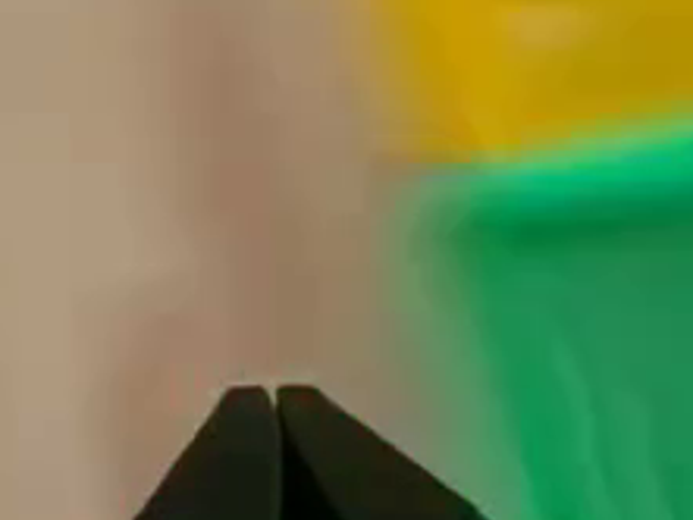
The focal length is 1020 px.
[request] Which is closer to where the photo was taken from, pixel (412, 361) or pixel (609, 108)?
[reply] Pixel (609, 108)
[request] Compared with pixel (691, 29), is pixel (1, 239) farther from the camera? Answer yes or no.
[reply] Yes
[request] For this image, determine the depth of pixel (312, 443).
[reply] 8.9 centimetres
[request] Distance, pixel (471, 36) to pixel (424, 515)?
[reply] 21.3 centimetres
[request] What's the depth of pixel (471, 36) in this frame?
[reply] 27.3 centimetres
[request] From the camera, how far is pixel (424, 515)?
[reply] 7.6 centimetres
